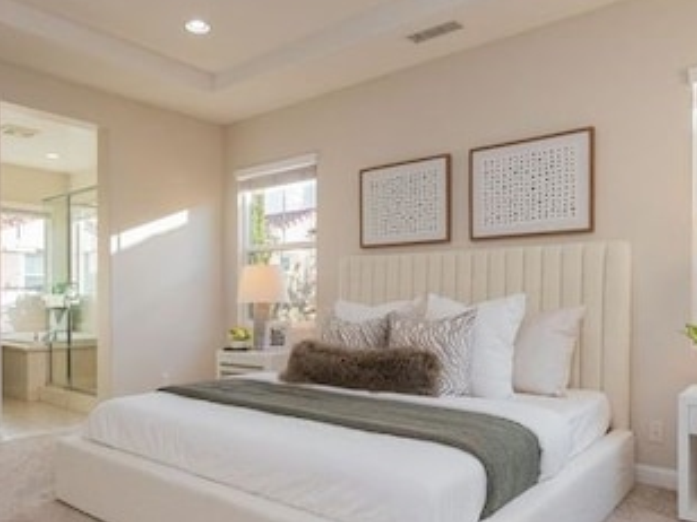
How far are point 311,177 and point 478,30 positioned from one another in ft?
5.86

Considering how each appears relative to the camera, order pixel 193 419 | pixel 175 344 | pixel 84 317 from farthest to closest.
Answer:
pixel 84 317 → pixel 175 344 → pixel 193 419

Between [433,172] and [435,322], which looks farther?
[433,172]

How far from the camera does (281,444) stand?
2030 mm

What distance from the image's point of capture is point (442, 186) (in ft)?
13.6

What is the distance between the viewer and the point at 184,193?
5270mm

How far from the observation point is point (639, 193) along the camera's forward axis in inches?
135

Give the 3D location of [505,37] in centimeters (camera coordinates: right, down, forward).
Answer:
(96, -138, 392)

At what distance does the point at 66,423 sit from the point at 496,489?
12.8 ft

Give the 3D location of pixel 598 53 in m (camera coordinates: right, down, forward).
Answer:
(1.39, -1.16, 3.59)

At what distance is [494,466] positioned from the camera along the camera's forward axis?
1.94m

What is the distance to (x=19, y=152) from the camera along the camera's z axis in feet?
21.2

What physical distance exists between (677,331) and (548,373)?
2.40ft

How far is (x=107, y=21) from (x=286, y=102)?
1.62 meters

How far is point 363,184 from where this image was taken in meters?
4.58

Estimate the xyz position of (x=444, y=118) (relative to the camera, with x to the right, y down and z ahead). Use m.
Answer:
(0.64, -0.95, 4.21)

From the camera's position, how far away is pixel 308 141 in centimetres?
497

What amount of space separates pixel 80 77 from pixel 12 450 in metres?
2.68

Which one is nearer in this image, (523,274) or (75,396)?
(523,274)

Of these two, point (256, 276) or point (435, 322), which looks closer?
point (435, 322)

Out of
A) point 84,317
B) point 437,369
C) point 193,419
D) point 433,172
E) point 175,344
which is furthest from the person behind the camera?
point 84,317

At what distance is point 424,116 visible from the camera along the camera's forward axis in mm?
4314

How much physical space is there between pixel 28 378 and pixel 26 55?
129 inches
